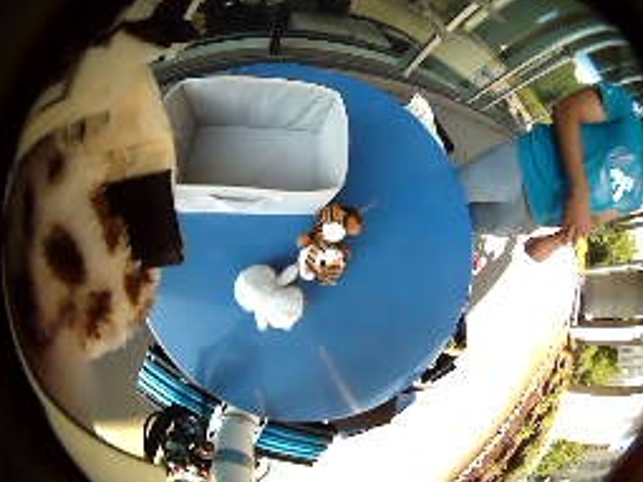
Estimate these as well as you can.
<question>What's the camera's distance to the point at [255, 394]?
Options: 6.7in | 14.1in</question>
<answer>14.1in</answer>
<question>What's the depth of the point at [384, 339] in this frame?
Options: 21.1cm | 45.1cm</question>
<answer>45.1cm</answer>
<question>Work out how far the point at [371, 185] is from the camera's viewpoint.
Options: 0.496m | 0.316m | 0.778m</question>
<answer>0.496m</answer>
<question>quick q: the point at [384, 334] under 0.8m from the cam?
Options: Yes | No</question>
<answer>Yes</answer>
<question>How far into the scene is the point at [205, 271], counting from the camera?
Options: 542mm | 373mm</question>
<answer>373mm</answer>
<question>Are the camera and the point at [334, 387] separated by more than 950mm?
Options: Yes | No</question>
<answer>No</answer>
